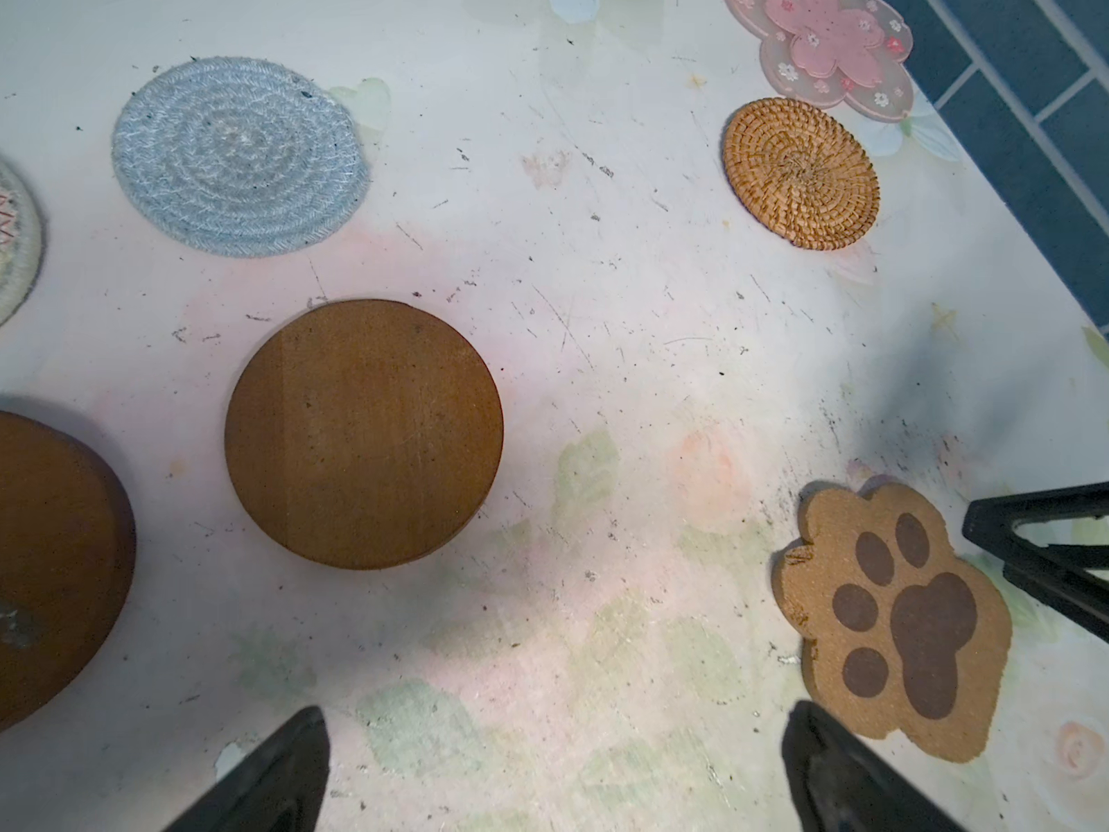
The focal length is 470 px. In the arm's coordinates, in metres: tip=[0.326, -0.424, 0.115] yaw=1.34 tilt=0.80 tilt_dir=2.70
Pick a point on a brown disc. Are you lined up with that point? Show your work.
Brown disc: pixel (364, 434)
Spot straight below the gripper: (497, 666)
Offset right in the image ~ -0.058 m
Offset up in the image ~ 0.084 m
Image right, in the arm's axes = (cos(yaw), sin(yaw)) = (cos(1.34), sin(1.34)) = (0.229, 0.973)
Image up, in the arm's axes = (-sin(yaw), cos(yaw)) = (-0.973, 0.229)
Move = offset right * image right + offset up * image up = -0.058 * (0.229, 0.973) + 0.084 * (-0.973, 0.229) = (-0.095, -0.037) m
Goal = tip + move = (0.326, -0.424) + (-0.095, -0.037) = (0.231, -0.461) m
Distance to move = sqrt((-0.095)**2 + (-0.037)**2) = 0.102 m
Lined up (within 0.02 m)? 0.102 >= 0.02, so no
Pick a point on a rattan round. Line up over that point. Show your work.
Rattan round: pixel (801, 172)
Spot straight below the gripper: (497, 666)
Offset right in the image ~ 0.179 m
Offset up in the image ~ 0.262 m
Image right, in the arm's axes = (cos(yaw), sin(yaw)) = (cos(1.34), sin(1.34)) = (0.229, 0.973)
Image up, in the arm's axes = (-sin(yaw), cos(yaw)) = (-0.973, 0.229)
Move = offset right * image right + offset up * image up = 0.179 * (0.229, 0.973) + 0.262 * (-0.973, 0.229) = (-0.214, 0.234) m
Goal = tip + move = (0.326, -0.424) + (-0.214, 0.234) = (0.112, -0.190) m
Distance to move = sqrt((-0.214)**2 + 0.234**2) = 0.317 m
Lined up to begin with (within 0.02 m)? 0.317 >= 0.02, so no
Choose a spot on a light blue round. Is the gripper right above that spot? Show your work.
Light blue round: pixel (240, 157)
Spot straight below the gripper: (497, 666)
Offset right in the image ~ -0.127 m
Offset up in the image ~ 0.207 m
Image right, in the arm's axes = (cos(yaw), sin(yaw)) = (cos(1.34), sin(1.34)) = (0.229, 0.973)
Image up, in the arm's axes = (-sin(yaw), cos(yaw)) = (-0.973, 0.229)
Move = offset right * image right + offset up * image up = -0.127 * (0.229, 0.973) + 0.207 * (-0.973, 0.229) = (-0.230, -0.076) m
Goal = tip + move = (0.326, -0.424) + (-0.230, -0.076) = (0.096, -0.500) m
Distance to move = sqrt((-0.230)**2 + (-0.076)**2) = 0.242 m
Lined up (within 0.02 m)? 0.242 >= 0.02, so no
